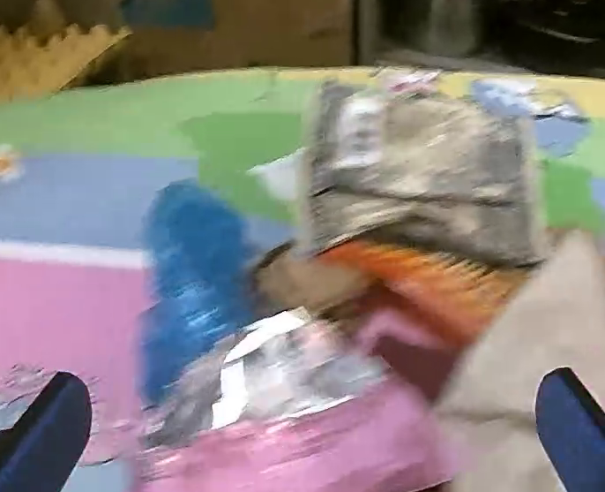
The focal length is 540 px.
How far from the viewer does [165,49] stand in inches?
30.23

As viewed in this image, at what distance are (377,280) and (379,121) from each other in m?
0.086

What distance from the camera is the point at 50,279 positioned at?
271mm

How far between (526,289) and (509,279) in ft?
0.130

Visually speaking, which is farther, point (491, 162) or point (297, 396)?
point (491, 162)

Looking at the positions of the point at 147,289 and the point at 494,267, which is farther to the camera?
the point at 147,289

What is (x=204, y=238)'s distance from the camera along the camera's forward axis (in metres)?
0.227

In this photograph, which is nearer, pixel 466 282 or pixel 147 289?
pixel 466 282

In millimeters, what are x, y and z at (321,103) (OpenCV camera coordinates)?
(10, -74, 277)

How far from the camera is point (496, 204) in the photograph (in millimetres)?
255

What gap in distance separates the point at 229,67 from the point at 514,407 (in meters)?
0.692

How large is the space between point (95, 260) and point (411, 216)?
168mm

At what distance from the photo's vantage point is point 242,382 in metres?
0.149

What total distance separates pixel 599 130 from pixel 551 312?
29.0 cm

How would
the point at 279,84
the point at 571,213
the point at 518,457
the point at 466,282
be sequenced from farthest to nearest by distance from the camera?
1. the point at 279,84
2. the point at 571,213
3. the point at 466,282
4. the point at 518,457

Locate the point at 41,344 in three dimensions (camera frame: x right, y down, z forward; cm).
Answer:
(-12.4, 4.7, 23.7)

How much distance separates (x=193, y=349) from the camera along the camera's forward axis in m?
0.189

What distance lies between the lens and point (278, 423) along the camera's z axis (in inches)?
5.67

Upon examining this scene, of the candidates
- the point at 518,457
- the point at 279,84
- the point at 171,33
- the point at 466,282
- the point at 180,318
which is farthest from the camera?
the point at 171,33

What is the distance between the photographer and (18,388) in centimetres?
21.6

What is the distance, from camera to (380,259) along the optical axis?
0.233 meters

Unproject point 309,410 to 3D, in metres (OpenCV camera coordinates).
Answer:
(0.002, 0.044, 0.142)

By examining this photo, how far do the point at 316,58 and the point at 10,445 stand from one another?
696 mm
